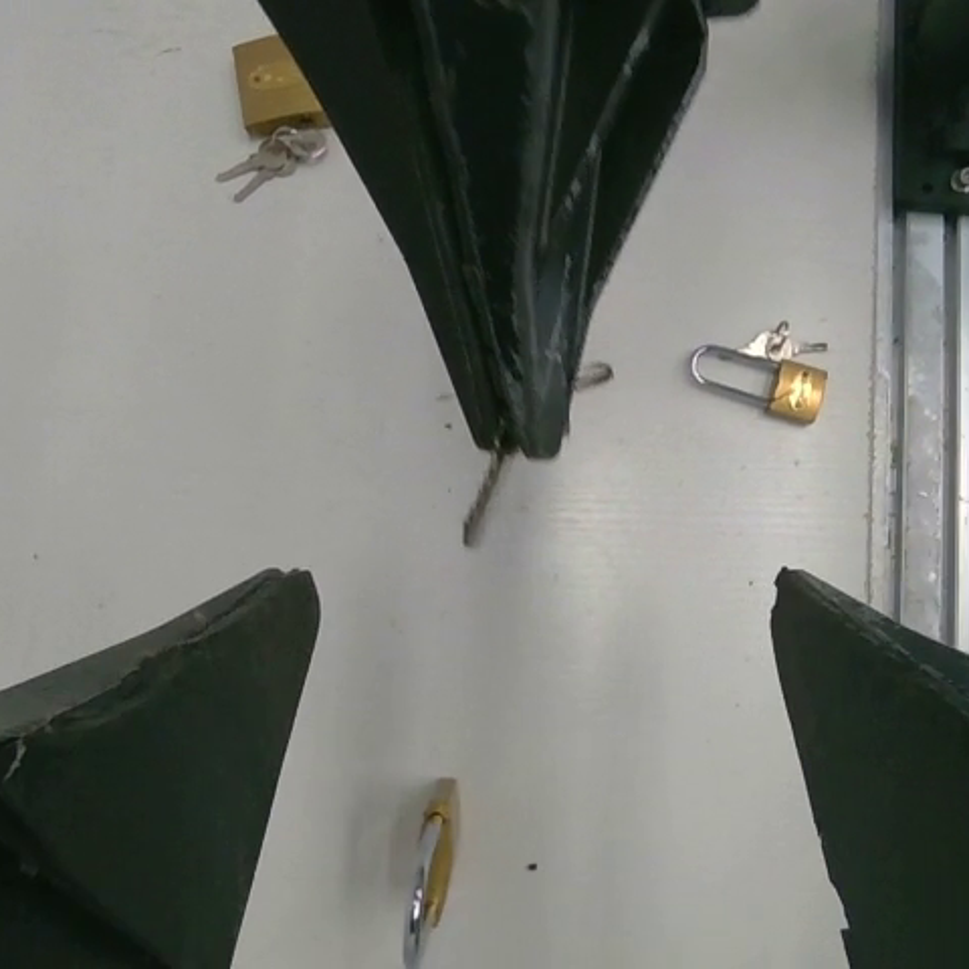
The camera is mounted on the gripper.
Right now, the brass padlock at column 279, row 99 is 0.400m from the gripper tips.
